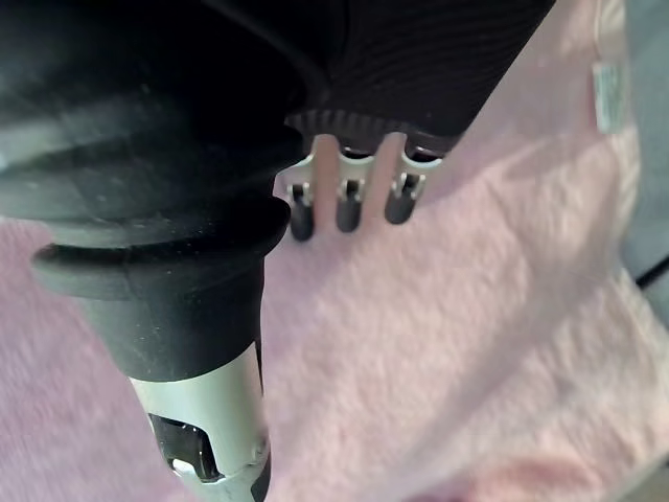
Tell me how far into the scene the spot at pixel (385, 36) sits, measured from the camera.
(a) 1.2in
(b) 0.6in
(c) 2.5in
(c) 2.5in
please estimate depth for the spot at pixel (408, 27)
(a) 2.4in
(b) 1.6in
(a) 2.4in
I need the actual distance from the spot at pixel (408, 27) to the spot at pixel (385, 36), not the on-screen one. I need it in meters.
0.005m
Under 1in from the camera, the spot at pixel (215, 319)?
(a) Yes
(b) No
(b) No
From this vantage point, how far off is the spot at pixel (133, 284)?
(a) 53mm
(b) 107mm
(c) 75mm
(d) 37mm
(a) 53mm
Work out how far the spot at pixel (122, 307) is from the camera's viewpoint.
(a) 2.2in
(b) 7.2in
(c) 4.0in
(a) 2.2in
